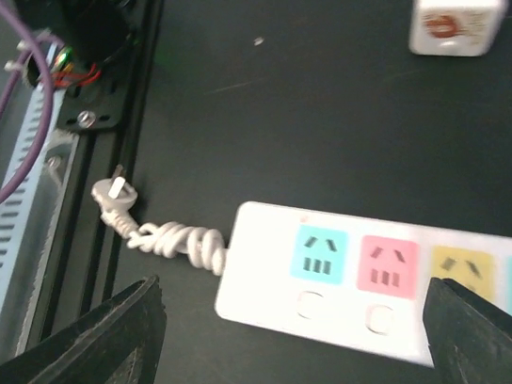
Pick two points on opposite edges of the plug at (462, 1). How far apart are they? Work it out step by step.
Actual span ≈ 6.2 cm
Opposite edges: (414, 1), (507, 1)
Span in the image = 507 - 414 = 93 px
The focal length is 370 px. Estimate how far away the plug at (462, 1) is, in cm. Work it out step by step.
Distance = focal length * actual span / span in the image = 370 * 6.2 / 93 = 24.7 cm
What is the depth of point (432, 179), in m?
0.267
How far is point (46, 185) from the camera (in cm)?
33.3
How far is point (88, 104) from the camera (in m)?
0.346
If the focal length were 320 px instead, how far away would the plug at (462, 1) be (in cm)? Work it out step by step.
Distance = focal length * actual span / span in the image = 320 * 6.2 / 93 = 21.3 cm
